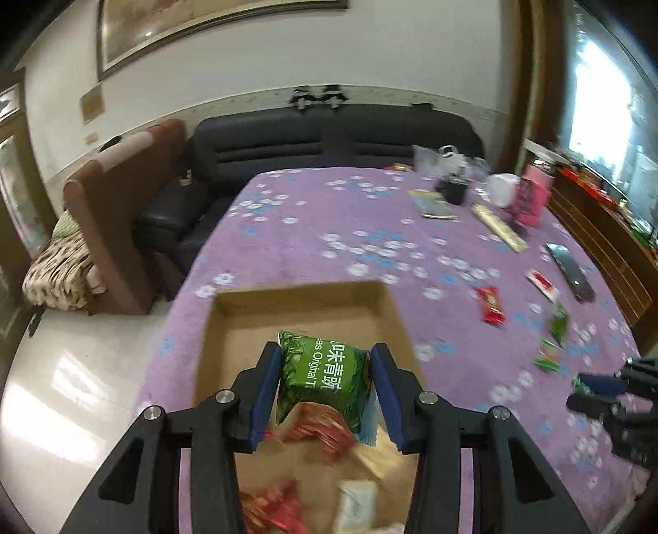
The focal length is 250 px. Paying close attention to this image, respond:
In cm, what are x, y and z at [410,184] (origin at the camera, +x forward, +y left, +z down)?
(56.0, -20.8, -24.1)

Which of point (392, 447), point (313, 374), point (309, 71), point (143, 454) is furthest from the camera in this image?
point (309, 71)

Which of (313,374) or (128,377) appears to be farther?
(128,377)

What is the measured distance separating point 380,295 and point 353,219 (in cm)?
20.2

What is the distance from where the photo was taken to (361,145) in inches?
49.07

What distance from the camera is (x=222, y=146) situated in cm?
122.7

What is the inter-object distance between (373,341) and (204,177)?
1443 millimetres

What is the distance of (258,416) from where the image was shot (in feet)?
0.228

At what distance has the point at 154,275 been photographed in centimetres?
118.0

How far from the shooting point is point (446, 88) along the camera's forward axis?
3.763 feet

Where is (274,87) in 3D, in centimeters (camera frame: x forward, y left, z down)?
(119.4, 31.8, -121.5)

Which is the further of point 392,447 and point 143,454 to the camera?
point 392,447

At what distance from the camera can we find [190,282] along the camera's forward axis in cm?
33.1

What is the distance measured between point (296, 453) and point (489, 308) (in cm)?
28.7

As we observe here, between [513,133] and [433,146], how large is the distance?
24.47 inches

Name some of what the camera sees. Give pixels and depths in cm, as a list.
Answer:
- brown chair [119, 197]: 84.3 cm
- green pea snack packet [326, 376]: 9.7 cm
- white cup [503, 189]: 45.7 cm
- open cardboard box [296, 304]: 29.6 cm
- booklet [432, 203]: 49.2 cm
- dark sofa [329, 139]: 122.7 cm

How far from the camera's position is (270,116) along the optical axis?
1.171m

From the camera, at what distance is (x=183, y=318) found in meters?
0.288
